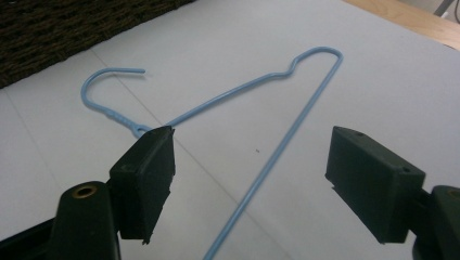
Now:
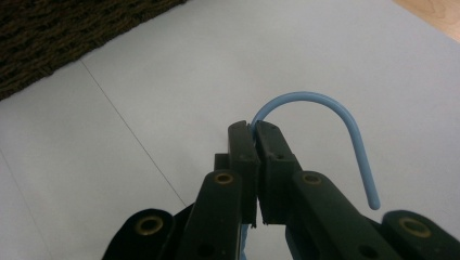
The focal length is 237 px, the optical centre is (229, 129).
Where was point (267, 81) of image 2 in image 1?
[247, 56]
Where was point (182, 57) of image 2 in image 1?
[176, 44]
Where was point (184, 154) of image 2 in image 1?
[179, 109]
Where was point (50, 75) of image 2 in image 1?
[64, 60]
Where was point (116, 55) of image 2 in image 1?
[121, 45]
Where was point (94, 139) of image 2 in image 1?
[101, 102]
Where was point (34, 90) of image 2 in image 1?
[50, 71]
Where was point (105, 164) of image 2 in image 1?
[110, 119]
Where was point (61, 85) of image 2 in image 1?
[73, 66]
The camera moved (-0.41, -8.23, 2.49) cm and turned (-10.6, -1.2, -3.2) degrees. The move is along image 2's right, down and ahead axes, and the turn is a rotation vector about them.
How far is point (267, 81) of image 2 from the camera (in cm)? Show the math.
In image 1: (247, 56)
Lens distortion: small
With the camera's turn undone = (247, 56) rotated by (10.6, 1.2, 3.2) degrees = (259, 6)
Parallax in y = 6 - 81 = -75 px
Pixels from centre = 6 - 129 = -123 px
Depth = (focal length * move down - pixels from centre * move ahead) / parallax = (237 * (-8.23) - (-123) * 2.49) / (-75) = (-1950.51 - (-306.27)) / (-75) = -1644.24 / (-75) = 21.9 cm
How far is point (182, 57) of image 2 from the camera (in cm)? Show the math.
In image 1: (176, 44)
Lens distortion: small
With the camera's turn undone = (176, 44) rotated by (10.6, 1.2, 3.2) degrees = (183, -12)
Parallax in y = -12 - 57 = -69 px
Pixels from centre = -12 - 129 = -141 px
Depth = (focal length * move down - pixels from centre * move ahead) / parallax = (237 * (-8.23) - (-141) * 2.49) / (-69) = (-1950.51 - (-351.09)) / (-69) = -1599.42 / (-69) = 23.2 cm
